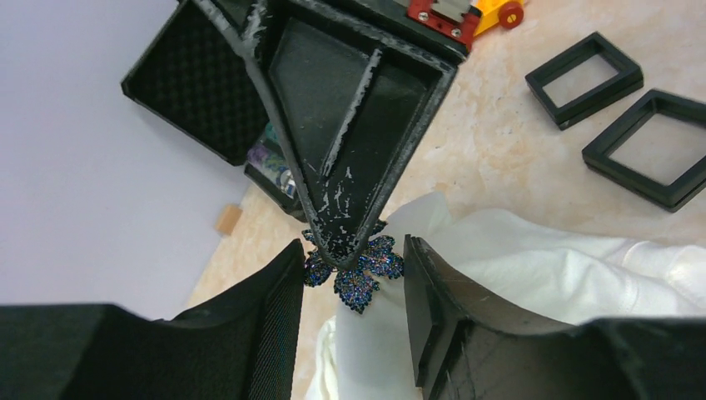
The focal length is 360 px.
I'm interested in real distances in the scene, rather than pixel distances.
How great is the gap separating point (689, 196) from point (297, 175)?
26.3 centimetres

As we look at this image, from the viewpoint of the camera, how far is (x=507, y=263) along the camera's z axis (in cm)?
23.8

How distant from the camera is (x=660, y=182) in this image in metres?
0.253

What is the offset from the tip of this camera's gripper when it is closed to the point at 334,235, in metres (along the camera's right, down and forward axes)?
(-0.009, -0.006, -0.018)

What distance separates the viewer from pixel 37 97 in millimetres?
480

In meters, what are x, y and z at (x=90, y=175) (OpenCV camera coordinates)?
(-0.398, -0.037, 0.528)

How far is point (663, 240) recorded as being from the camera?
0.237 metres

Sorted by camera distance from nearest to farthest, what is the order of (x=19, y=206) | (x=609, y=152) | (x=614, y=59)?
(x=609, y=152) → (x=614, y=59) → (x=19, y=206)

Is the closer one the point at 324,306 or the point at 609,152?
the point at 609,152

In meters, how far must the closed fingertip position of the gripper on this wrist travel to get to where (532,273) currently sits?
0.139

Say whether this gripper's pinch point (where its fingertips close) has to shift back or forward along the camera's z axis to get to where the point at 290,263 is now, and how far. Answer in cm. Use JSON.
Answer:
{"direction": "back", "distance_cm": 3.6}

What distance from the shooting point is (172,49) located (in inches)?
20.82

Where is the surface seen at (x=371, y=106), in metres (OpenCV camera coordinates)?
(0.004, -0.030, 0.117)

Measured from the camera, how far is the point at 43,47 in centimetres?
47.8

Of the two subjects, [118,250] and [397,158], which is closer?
[397,158]

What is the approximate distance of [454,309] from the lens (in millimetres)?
78

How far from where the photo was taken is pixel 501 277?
0.235 m

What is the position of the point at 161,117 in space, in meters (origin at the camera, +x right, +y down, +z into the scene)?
(-0.306, -0.128, 0.555)

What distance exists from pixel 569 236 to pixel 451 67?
0.728 feet

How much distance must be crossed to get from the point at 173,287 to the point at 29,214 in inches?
8.96

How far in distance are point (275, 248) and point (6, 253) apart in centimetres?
35.3

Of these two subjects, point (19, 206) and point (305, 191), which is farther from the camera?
point (19, 206)

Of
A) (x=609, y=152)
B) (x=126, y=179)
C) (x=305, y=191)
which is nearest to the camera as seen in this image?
(x=305, y=191)

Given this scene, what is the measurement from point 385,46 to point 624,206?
0.249 metres

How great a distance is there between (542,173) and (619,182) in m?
0.060

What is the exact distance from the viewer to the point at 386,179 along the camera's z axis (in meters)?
0.121

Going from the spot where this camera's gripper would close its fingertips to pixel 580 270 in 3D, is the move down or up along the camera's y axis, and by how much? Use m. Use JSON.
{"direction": "down", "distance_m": 0.024}
